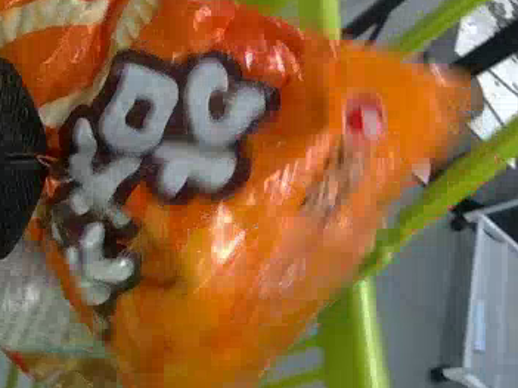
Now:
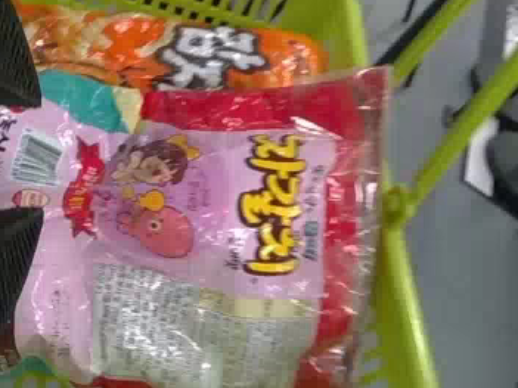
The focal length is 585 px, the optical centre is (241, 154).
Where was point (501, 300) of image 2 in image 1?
[424, 288]
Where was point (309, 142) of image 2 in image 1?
moved
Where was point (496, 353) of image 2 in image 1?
[414, 341]
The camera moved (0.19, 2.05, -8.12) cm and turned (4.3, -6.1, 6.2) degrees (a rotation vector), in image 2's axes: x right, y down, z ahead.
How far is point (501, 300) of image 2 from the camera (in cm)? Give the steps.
Match in image 1: (424, 288)
Lens distortion: small
Corrected for the turn = (424, 288) rotated by (-4.3, 6.1, -6.2) degrees = (516, 316)
Disparity in y = 316 - 300 = 16 px
Pixels from centre = 316 - 154 = 162 px
Depth = (focal length × move down - pixels from centre × move ahead) / disparity = (585 × 2.05 - 162 × (-8.12)) / 16 = (1199.25 - (-1315.44)) / 16 = 2514.69 / 16 = 157.2 cm
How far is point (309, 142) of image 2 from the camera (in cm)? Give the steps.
Match in image 1: it moved, so can't triangulate
Depth ≈ 28.3 cm
